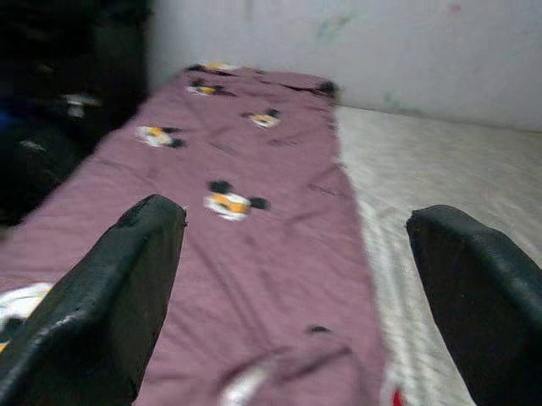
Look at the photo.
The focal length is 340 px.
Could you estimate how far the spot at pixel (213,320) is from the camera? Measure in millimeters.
478 mm
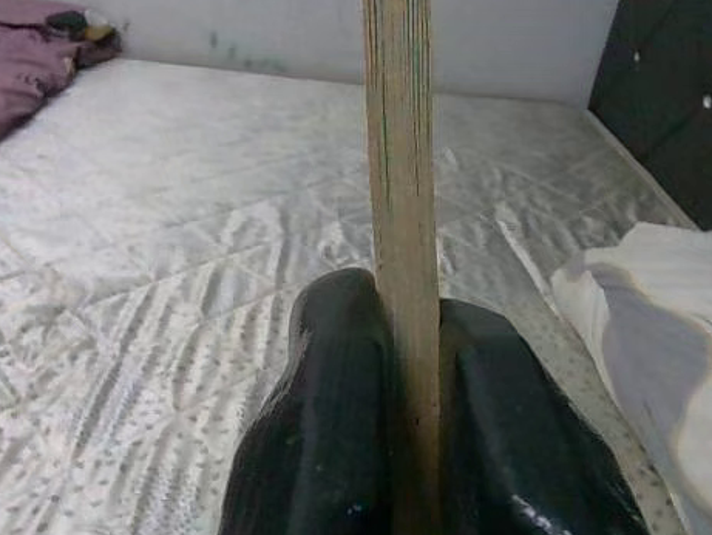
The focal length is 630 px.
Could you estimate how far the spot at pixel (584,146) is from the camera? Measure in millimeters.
1213 mm
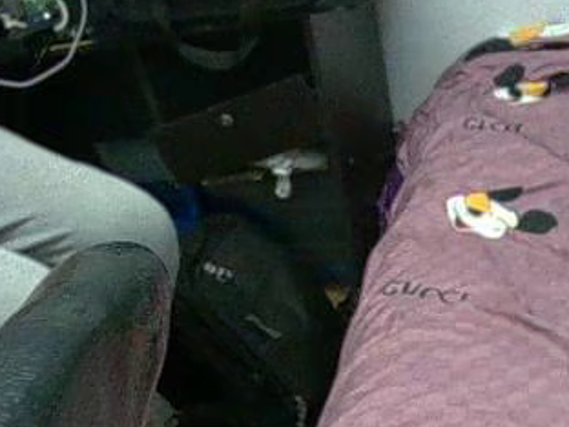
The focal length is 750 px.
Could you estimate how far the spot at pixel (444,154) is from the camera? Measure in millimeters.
1032 mm
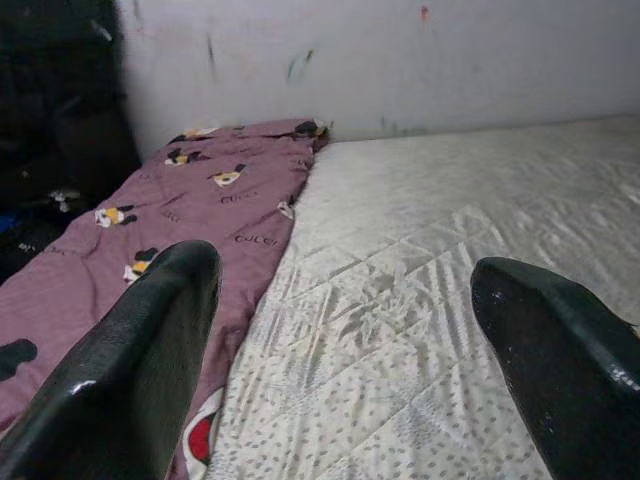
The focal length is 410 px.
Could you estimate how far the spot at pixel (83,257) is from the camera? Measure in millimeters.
933 mm
